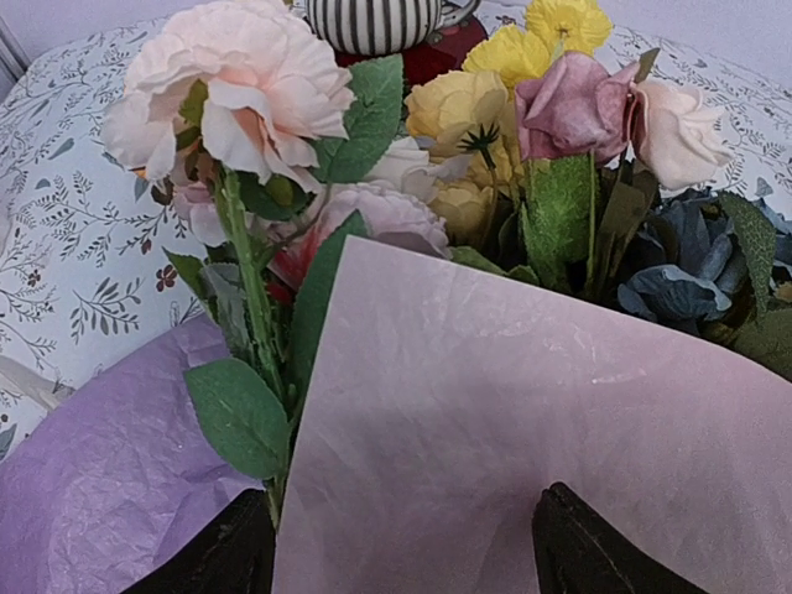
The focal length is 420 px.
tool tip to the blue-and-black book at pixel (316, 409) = can't see any blue-and-black book
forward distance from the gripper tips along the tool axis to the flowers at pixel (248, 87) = 4.7 cm
